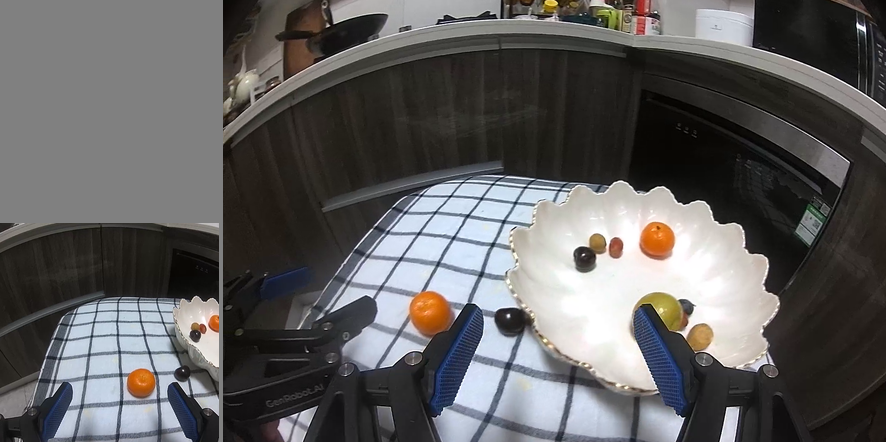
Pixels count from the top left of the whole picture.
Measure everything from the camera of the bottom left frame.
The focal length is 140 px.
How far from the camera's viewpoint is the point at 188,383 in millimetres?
204

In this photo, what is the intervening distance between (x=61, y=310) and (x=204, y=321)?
558 mm

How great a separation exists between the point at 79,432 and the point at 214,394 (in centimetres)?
23.9

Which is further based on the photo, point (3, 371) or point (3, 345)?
point (3, 371)

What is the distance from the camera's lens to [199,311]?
32.3cm

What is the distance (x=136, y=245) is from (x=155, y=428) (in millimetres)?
703

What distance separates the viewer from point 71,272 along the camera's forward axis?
0.526m

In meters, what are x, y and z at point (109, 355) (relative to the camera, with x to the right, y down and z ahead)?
(0.000, 0.045, 0.267)

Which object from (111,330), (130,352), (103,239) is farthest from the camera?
(103,239)

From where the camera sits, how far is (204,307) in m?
0.322

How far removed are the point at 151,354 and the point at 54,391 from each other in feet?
0.640

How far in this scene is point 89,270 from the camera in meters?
0.556

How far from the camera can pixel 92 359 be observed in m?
0.262

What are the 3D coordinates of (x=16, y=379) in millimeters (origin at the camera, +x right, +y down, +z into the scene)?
(-562, 263, 652)

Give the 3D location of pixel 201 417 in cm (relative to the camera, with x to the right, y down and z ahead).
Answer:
(5.3, 4.8, 5.5)

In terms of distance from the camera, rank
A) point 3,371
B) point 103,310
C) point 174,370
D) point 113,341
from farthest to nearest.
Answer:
point 3,371
point 103,310
point 113,341
point 174,370

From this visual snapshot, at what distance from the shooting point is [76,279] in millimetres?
556

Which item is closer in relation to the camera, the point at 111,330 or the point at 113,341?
the point at 113,341

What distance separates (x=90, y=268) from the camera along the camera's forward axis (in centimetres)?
55.4

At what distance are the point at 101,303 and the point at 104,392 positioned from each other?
30.1cm

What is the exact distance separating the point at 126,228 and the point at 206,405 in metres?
0.691

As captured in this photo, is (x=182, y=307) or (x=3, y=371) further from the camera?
(x=3, y=371)

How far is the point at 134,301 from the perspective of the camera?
0.437 metres
